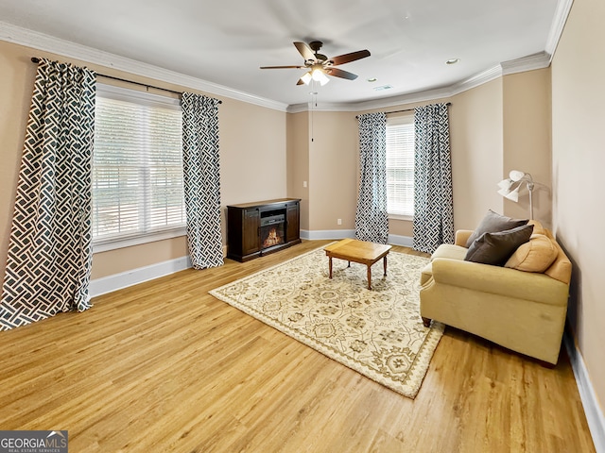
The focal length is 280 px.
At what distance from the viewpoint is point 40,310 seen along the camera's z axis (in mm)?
2896

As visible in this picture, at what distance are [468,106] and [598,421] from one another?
4.35 m

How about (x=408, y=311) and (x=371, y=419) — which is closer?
(x=371, y=419)

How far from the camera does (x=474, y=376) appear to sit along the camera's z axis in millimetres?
2014

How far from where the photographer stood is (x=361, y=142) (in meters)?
5.75

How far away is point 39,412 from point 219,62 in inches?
150

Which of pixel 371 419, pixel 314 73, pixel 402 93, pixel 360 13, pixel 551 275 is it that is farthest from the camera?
pixel 402 93

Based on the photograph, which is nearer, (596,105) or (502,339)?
(596,105)

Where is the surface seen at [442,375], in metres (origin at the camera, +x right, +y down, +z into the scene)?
(1.02, 1.08, 2.03)

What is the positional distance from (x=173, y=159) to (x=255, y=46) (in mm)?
1966

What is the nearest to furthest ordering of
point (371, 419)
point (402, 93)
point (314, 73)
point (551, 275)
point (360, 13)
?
point (371, 419) < point (551, 275) < point (360, 13) < point (314, 73) < point (402, 93)

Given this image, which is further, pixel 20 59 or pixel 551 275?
pixel 20 59

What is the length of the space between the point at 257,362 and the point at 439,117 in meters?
4.79

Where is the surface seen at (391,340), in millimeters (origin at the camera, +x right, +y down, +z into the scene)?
(786, 1003, 2461)

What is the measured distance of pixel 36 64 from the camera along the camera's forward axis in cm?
288

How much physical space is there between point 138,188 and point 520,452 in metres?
4.40

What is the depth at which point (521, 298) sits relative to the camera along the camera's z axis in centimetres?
208

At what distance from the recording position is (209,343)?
245 centimetres

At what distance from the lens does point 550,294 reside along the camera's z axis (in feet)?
6.47

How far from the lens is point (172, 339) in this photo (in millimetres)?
2521

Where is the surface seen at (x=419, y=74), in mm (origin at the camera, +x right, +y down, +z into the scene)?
(1705, -2229, 4082)

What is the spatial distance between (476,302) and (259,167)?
4.29 m

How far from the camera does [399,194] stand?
222 inches
